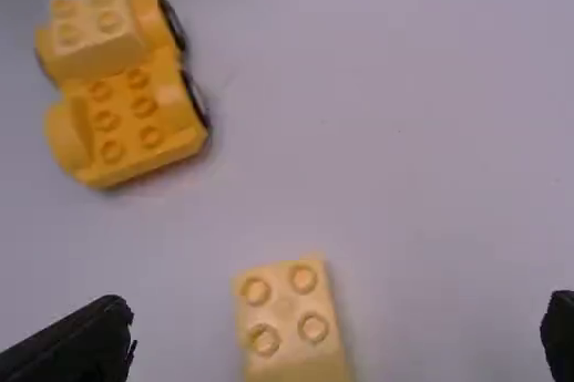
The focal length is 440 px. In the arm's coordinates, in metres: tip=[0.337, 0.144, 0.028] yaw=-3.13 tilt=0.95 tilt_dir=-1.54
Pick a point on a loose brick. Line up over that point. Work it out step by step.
Loose brick: at (296, 340)
Going straight down, the gripper lands at: (345, 342)
Error right in the image ≈ -0.016 m
Error up in the image ≈ 0.000 m
Image right, in the arm's axes = (cos(yaw), sin(yaw)) = (cos(-3.13), sin(-3.13)) = (-1.000, -0.012)
Image up, in the arm's axes = (-sin(yaw), cos(yaw)) = (0.012, -1.000)
Move = error right × image right + error up × image up = -0.016 × (-1.000, -0.012) + 0.000 × (0.012, -1.000) = (0.016, 0.000) m
New position = tip + move = (0.337, 0.144) + (0.016, 0.000) = (0.353, 0.144) m
Length of the move = √(0.016² + 0.000²) = 0.016 m
Already lined up (within 0.02 m)? 0.016 < 0.02, so yes
